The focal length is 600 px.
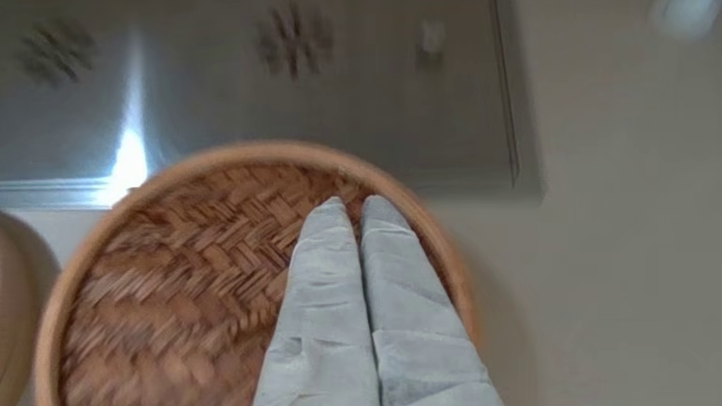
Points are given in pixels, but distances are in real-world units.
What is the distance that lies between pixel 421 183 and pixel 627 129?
0.654 ft

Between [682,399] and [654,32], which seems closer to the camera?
[682,399]

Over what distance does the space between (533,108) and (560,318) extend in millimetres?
215

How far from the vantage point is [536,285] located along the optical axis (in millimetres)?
513

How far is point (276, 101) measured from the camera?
2.047 ft

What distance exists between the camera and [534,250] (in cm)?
52.9

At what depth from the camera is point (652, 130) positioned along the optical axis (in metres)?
0.587

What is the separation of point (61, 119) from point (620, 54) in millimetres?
582

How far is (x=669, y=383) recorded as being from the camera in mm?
468

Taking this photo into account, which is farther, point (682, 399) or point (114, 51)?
point (114, 51)

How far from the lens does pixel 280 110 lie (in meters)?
0.618

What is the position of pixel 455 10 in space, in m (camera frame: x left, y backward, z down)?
(-0.101, -0.680, -0.209)

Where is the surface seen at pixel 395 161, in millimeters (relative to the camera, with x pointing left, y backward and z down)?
(-31, -581, -39)

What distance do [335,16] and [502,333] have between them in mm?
394

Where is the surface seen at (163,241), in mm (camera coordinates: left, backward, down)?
(144, -426, 28)

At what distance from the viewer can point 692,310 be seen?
49.7cm

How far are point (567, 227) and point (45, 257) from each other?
0.473 metres

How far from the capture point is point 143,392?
1.242 ft

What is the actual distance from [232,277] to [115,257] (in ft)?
0.295

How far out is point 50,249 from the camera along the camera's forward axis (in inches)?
21.14

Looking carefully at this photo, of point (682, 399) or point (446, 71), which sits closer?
point (682, 399)
